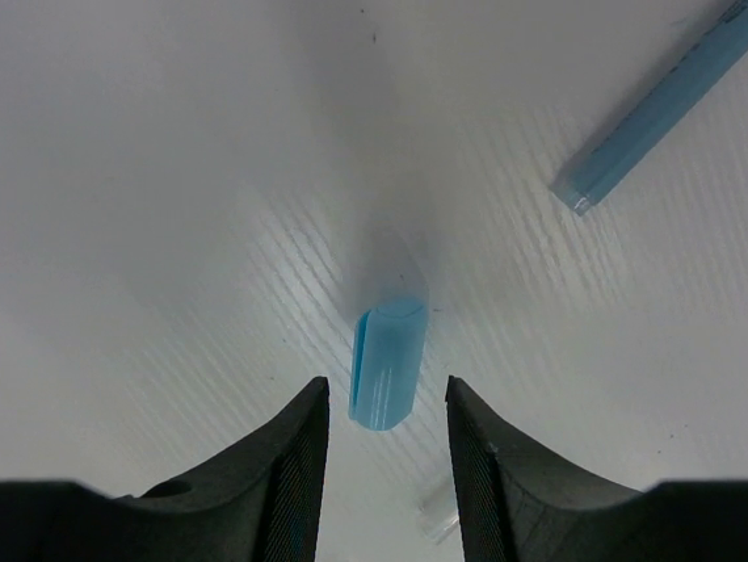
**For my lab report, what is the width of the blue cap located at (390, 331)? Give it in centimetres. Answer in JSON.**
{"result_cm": 2.3}

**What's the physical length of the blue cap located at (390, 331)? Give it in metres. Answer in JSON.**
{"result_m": 0.045}

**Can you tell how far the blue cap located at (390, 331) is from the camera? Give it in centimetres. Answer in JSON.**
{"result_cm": 16.2}

